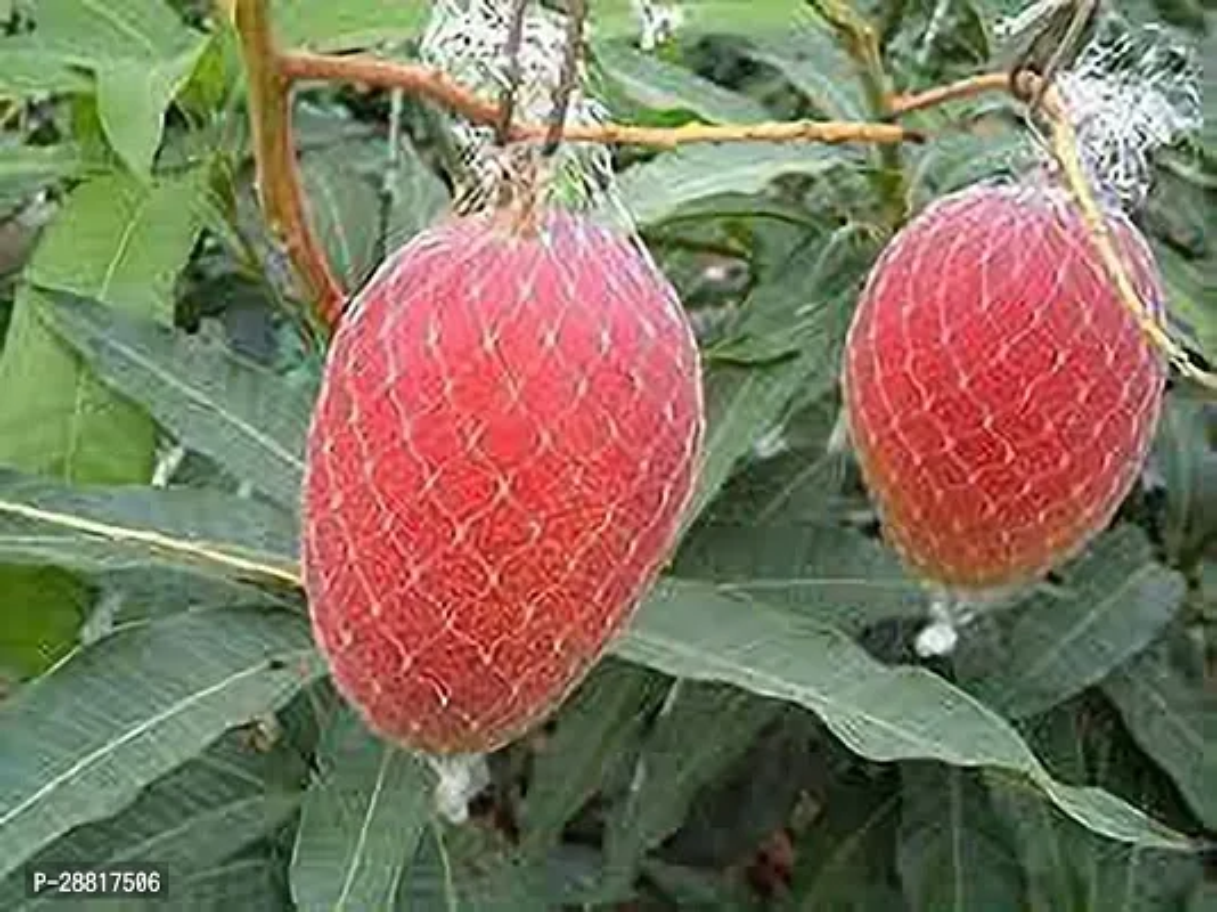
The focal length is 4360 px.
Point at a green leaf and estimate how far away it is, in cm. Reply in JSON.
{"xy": [855, 694], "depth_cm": 118.3}
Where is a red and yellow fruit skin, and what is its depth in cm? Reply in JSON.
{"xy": [495, 473], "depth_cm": 97.5}
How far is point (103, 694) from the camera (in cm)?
120.3
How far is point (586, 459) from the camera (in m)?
0.980
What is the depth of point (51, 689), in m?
1.196
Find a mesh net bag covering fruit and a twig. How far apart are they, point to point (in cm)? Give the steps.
Mesh net bag covering fruit: pixel (1017, 347), depth ≈ 105.9 cm
Twig: pixel (573, 133), depth ≈ 105.9 cm
Gap across the image ≈ 12.0 cm
Depth gap = 105.9 - 105.9 = 0.0 cm
Straight-line distance = sqrt(gap across the image^2 + depth gap^2) = sqrt(12.0^2 + 0.0^2) = 12.0 cm
